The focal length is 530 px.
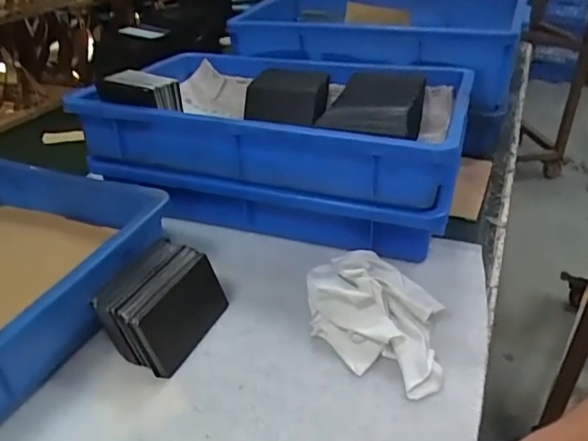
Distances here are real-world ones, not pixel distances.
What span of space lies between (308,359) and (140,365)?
125 millimetres

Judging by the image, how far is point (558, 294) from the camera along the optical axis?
5.048ft

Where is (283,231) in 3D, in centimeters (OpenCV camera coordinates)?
(-1.0, 1.1, 51.2)

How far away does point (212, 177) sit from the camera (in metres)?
0.493

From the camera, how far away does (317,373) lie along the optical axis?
381 mm

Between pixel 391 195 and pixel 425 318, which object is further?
pixel 391 195

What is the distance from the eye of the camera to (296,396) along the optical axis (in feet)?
1.204

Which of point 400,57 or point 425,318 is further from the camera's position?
point 400,57

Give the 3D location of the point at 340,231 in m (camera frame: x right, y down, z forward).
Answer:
(0.042, 0.010, 0.484)

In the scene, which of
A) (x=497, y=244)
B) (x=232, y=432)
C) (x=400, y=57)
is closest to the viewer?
(x=232, y=432)

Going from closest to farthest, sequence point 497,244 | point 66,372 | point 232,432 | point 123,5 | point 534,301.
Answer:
point 232,432
point 66,372
point 497,244
point 123,5
point 534,301

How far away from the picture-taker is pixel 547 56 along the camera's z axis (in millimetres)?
2354

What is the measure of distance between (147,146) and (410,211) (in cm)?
24.9

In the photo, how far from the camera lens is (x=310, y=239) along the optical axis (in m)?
0.506

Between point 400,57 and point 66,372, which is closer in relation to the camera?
point 66,372

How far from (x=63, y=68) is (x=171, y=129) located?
1.780 feet

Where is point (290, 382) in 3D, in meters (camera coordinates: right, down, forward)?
(-0.002, 0.115, 0.377)

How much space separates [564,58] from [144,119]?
97.91 inches

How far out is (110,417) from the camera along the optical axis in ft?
1.167

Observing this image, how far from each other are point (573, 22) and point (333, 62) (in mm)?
2313

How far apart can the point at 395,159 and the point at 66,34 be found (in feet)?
2.635

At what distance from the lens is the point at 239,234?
526mm

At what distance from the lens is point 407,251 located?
1.562 feet
